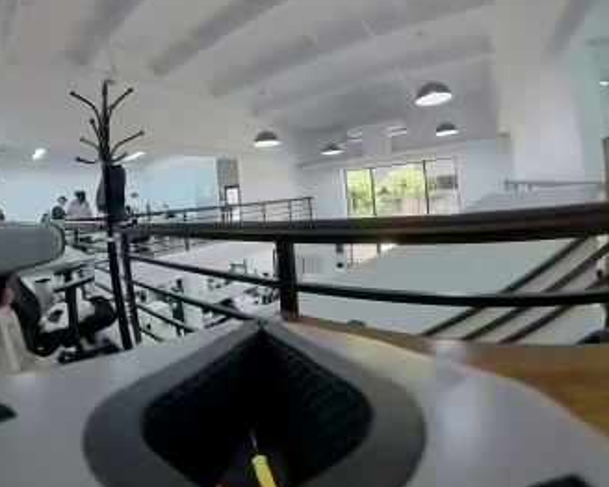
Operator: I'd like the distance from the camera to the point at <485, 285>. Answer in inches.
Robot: 83.7
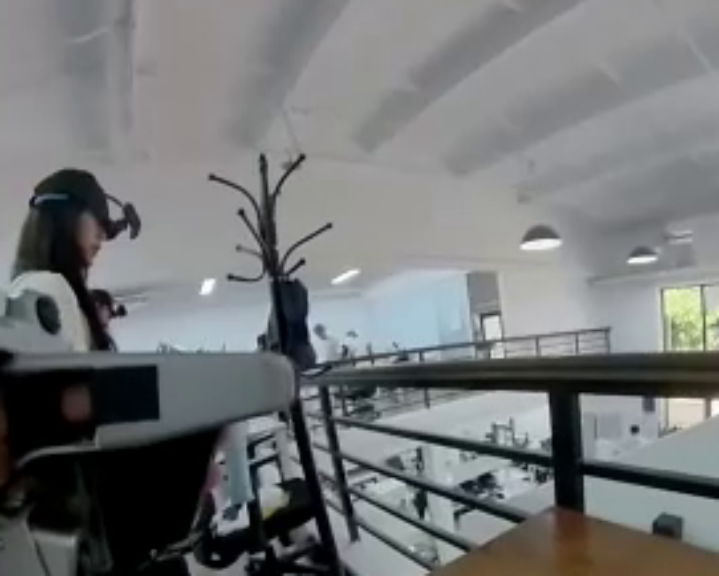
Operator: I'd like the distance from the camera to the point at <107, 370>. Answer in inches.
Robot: 5.5
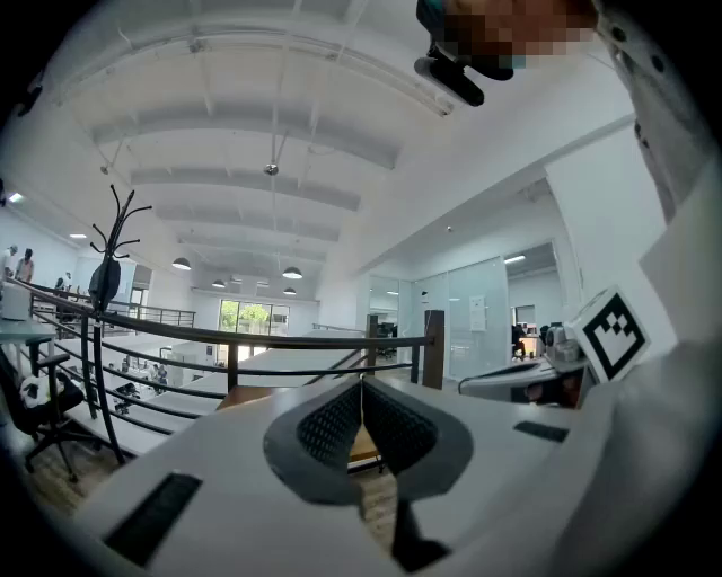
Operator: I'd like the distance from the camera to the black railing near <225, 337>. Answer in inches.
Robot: 34.5
